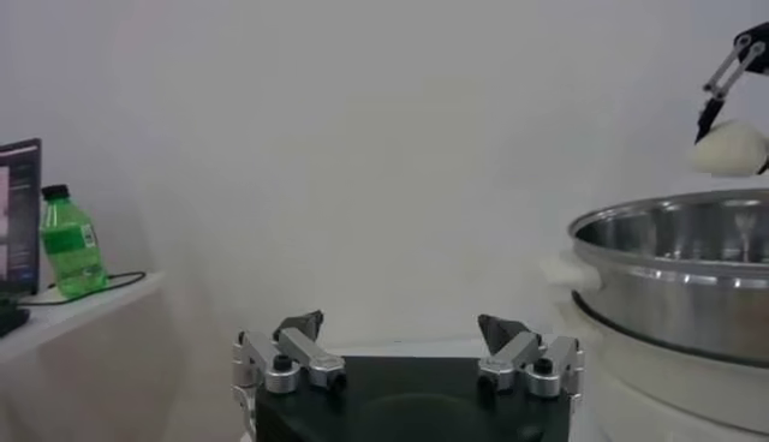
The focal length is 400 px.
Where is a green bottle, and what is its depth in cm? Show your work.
Pixel: (69, 243)
Edges: (54, 185), (84, 293)
Size in the image = sqrt((84 - 54)^2 + (293 - 185)^2) = 112 px
Actual size: about 17.0 cm
Depth = focal length * actual size / size in the image = 400 * 17.0 / 112 = 60.7 cm
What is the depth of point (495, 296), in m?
0.672
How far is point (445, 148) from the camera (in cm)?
64.0
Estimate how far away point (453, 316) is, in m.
0.695
